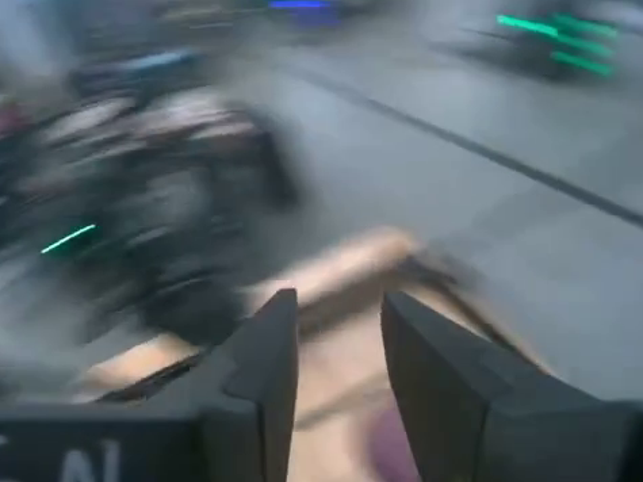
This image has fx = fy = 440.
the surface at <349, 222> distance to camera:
2438mm
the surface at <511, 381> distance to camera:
64mm
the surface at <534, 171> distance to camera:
2334mm
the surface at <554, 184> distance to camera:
2206mm
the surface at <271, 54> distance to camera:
4966mm
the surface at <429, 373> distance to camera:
78mm
